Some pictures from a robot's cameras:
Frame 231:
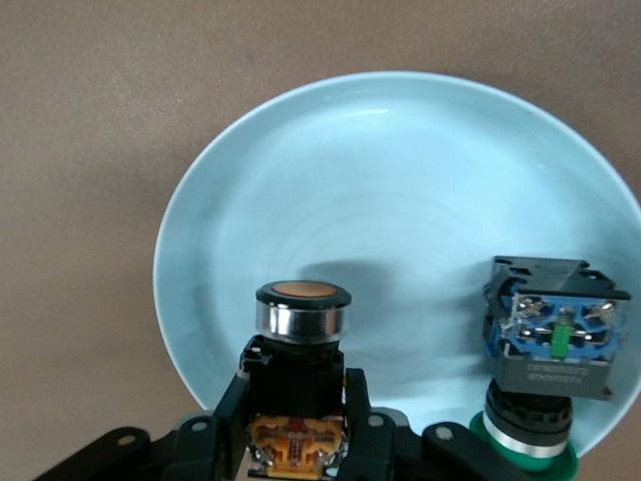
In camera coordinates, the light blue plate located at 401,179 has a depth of 13.9 centimeters.
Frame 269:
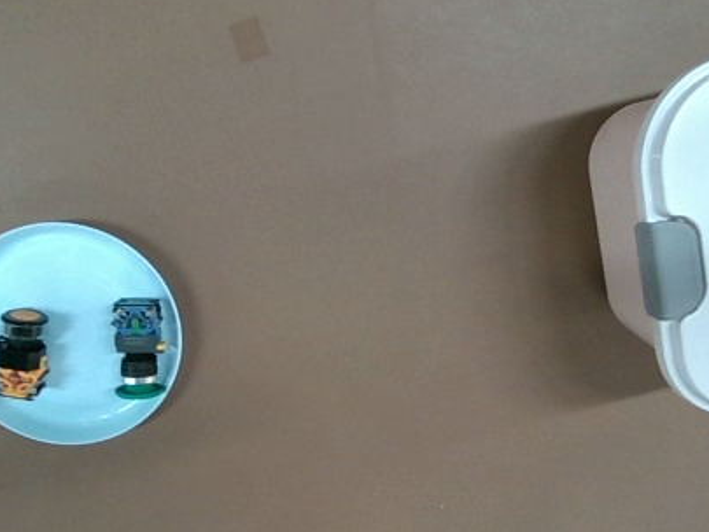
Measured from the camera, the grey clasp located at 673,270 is 44.2 centimeters away.
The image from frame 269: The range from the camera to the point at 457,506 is 61.5 centimeters.
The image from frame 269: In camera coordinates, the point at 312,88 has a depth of 54.1 centimeters.
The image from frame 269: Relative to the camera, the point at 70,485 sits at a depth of 57.4 centimeters.
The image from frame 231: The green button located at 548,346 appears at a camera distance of 12.4 centimeters.
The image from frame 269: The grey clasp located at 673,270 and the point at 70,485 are 50.9 centimeters apart.
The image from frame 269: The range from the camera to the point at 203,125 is 53.7 centimeters.
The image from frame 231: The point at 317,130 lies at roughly 13.7 centimeters from the camera.
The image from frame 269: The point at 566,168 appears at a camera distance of 57.3 centimeters.
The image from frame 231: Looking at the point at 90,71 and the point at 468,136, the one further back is the point at 90,71.
